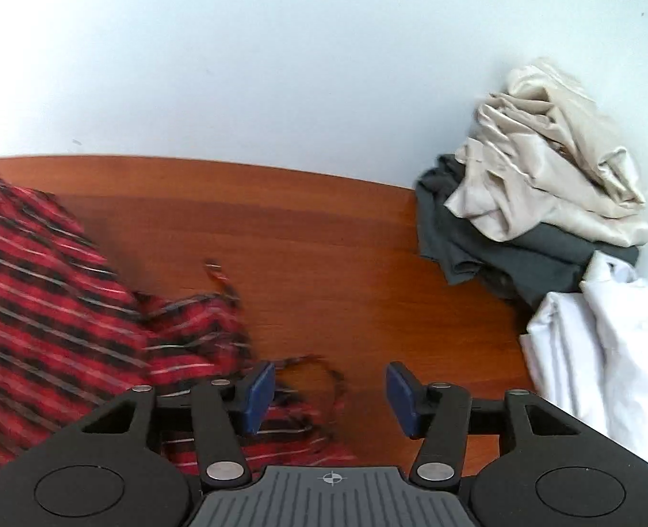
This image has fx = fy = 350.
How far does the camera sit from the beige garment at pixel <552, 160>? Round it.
13in

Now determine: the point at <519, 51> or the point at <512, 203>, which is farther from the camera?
the point at <519, 51>

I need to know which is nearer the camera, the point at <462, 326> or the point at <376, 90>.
the point at <462, 326>

